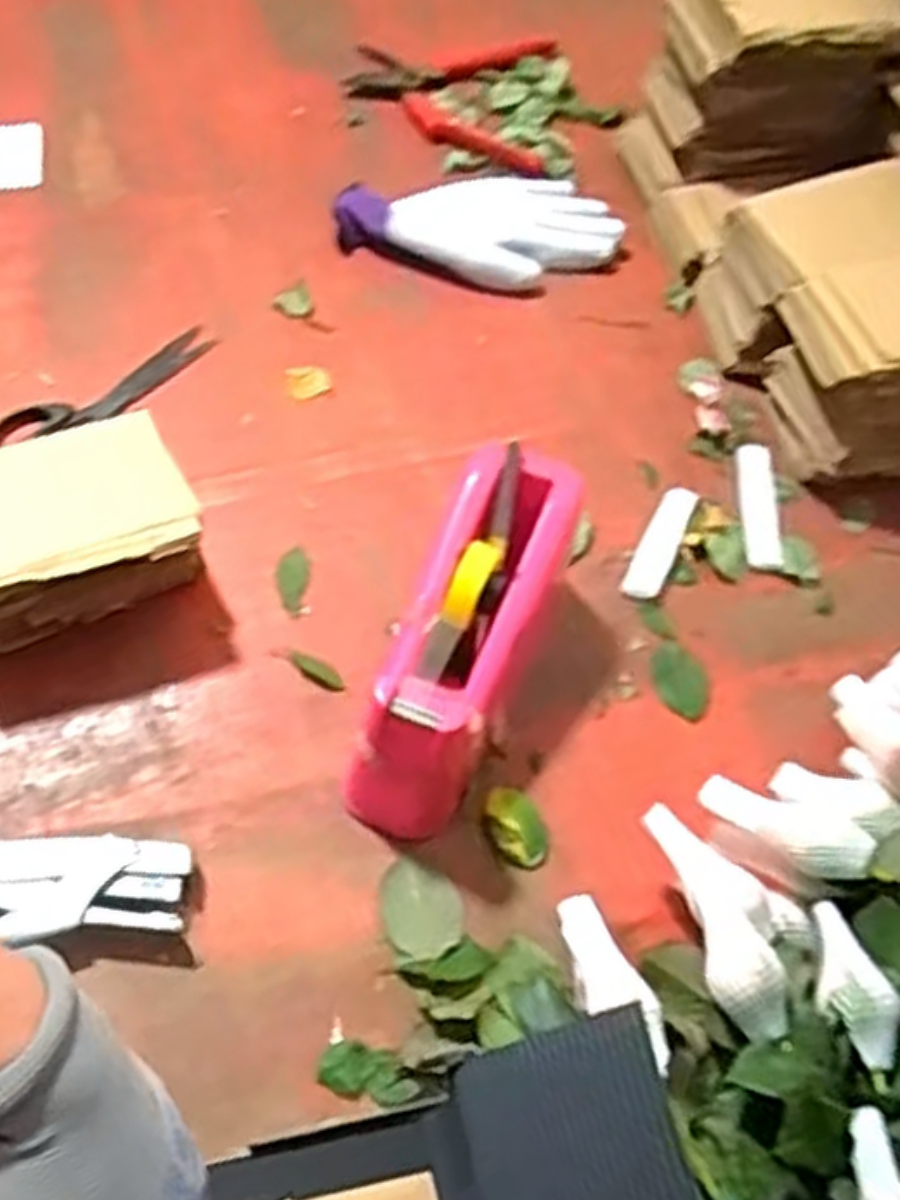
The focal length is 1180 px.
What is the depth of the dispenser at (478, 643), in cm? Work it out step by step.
Edge pixels: (546, 457), (383, 836)
Physical size across the view ~ 22.8 cm
Size in the image = sqrt((546 - 383)**2 + (836 - 457)**2) = 413 px
Depth = focal length * physical size / size in the image = 1180 * 22.8 / 413 = 65.1 cm
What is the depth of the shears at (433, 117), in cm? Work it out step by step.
Edge pixels: (357, 52), (558, 52)
Physical size across the view ~ 15.8 cm
Size in the image = 558 - 357 = 201 px
Depth = focal length * physical size / size in the image = 1180 * 15.8 / 201 = 92.8 cm
